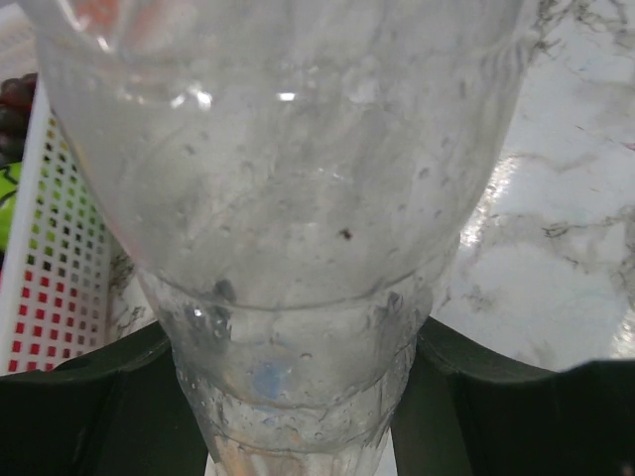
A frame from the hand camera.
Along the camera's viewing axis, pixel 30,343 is 23 cm out.
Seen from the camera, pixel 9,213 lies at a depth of 27 cm.
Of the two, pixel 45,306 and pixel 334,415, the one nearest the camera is pixel 334,415.
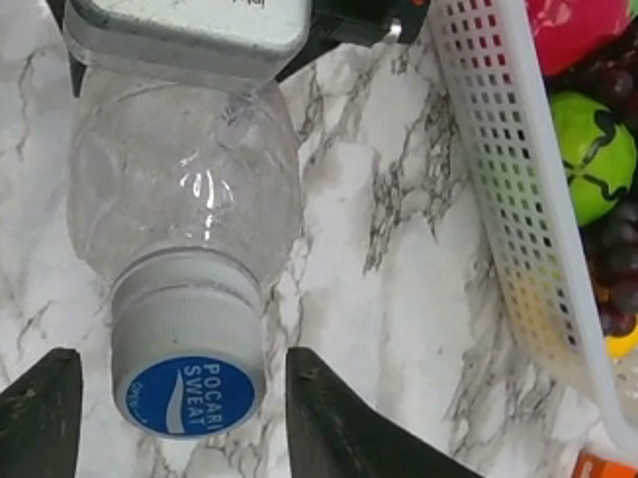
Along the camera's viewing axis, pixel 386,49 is 48 cm out.
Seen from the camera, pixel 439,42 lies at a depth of 48 cm.
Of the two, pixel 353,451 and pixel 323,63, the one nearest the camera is pixel 353,451.
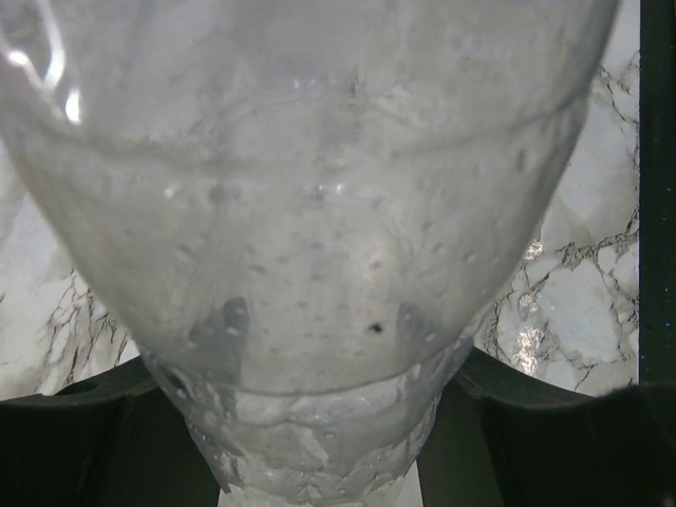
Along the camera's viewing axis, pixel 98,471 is 6 cm out.
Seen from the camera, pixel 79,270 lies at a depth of 27 cm.
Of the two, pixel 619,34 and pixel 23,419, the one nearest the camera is pixel 23,419.
